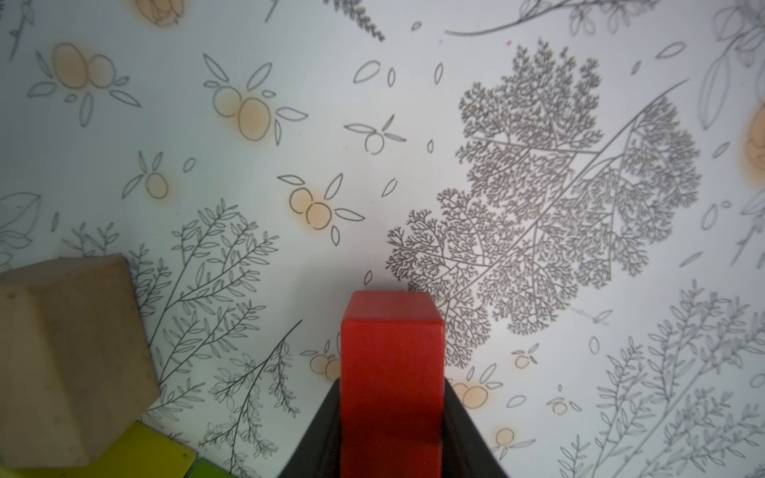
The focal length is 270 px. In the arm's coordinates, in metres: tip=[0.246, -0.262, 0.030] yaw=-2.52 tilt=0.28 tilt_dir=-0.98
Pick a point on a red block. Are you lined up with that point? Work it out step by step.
Red block: at (394, 332)
Going straight down, the gripper lands at: (386, 389)
Offset right in the picture ≈ 0.002 m
Offset up in the picture ≈ 0.028 m
Picture right, in the arm's axes = (cos(yaw), sin(yaw)) = (cos(-2.52), sin(-2.52)) = (-0.813, -0.582)
Picture up, in the arm's axes = (-sin(yaw), cos(yaw)) = (0.582, -0.813)
Move = offset right · picture right + offset up · picture up = 0.002 · (-0.813, -0.582) + 0.028 · (0.582, -0.813) = (0.015, -0.024) m
Goal = tip + move = (0.246, -0.262) + (0.015, -0.024) = (0.261, -0.286) m
Length of the move = √(0.015² + (-0.024)²) = 0.028 m
Lined up (within 0.02 m)? 0.028 ≥ 0.02, so no
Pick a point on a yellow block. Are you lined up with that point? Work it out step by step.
Yellow block: at (144, 453)
Going straight down, the gripper lands at: (386, 389)
Offset right in the picture ≈ -0.101 m
Offset up in the picture ≈ -0.036 m
Picture right, in the arm's axes = (cos(yaw), sin(yaw)) = (cos(-2.52), sin(-2.52)) = (-0.813, -0.582)
Picture up, in the arm's axes = (-sin(yaw), cos(yaw)) = (0.582, -0.813)
Move = offset right · picture right + offset up · picture up = -0.101 · (-0.813, -0.582) + (-0.036) · (0.582, -0.813) = (0.061, 0.088) m
Goal = tip + move = (0.246, -0.262) + (0.061, 0.088) = (0.307, -0.174) m
Length of the move = √(0.061² + 0.088²) = 0.107 m
Lined up (within 0.02 m)? 0.107 ≥ 0.02, so no
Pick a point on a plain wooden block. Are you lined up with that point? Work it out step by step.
Plain wooden block: at (78, 379)
Going straight down, the gripper lands at: (386, 389)
Offset right in the picture ≈ -0.098 m
Offset up in the picture ≈ 0.011 m
Picture right, in the arm's axes = (cos(yaw), sin(yaw)) = (cos(-2.52), sin(-2.52)) = (-0.813, -0.582)
Picture up, in the arm's axes = (-sin(yaw), cos(yaw)) = (0.582, -0.813)
Move = offset right · picture right + offset up · picture up = -0.098 · (-0.813, -0.582) + 0.011 · (0.582, -0.813) = (0.086, 0.048) m
Goal = tip + move = (0.246, -0.262) + (0.086, 0.048) = (0.332, -0.214) m
Length of the move = √(0.086² + 0.048²) = 0.098 m
Lined up (within 0.02 m)? 0.098 ≥ 0.02, so no
